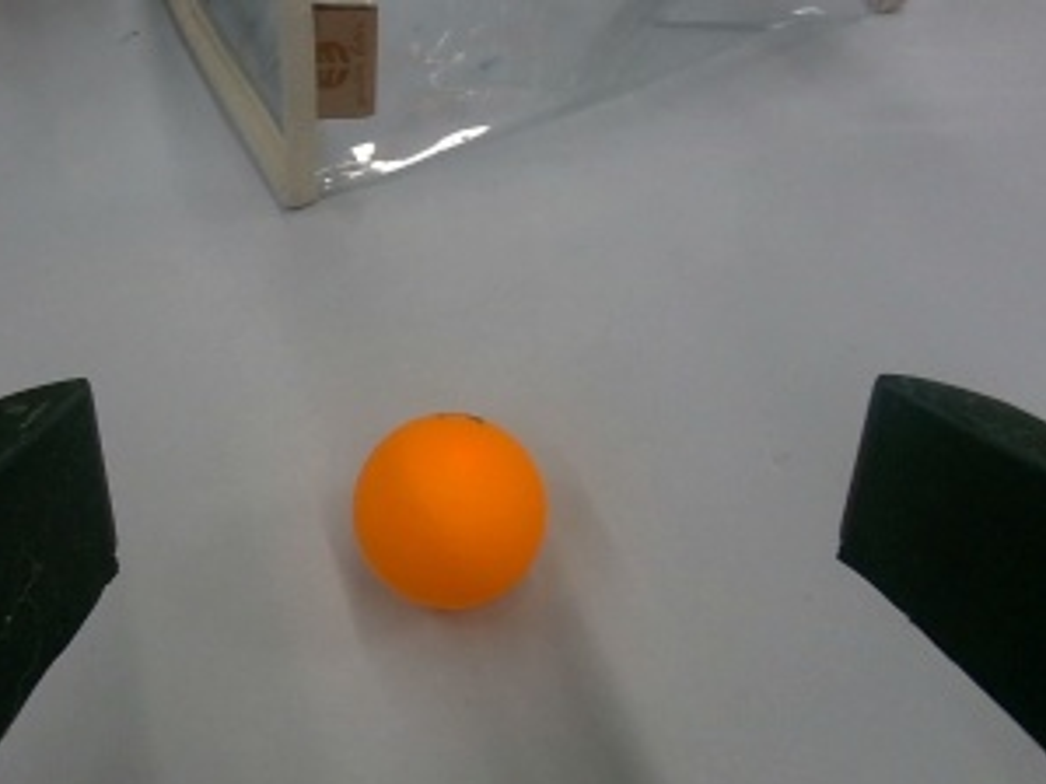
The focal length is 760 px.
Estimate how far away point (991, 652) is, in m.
0.073
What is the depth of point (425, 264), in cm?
22.2
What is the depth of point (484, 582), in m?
0.149
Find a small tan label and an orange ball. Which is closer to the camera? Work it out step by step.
Small tan label: pixel (358, 47), depth ≈ 20.3 cm
Orange ball: pixel (453, 495), depth ≈ 14.4 cm
Depths: 14.4 < 20.3
Answer: orange ball
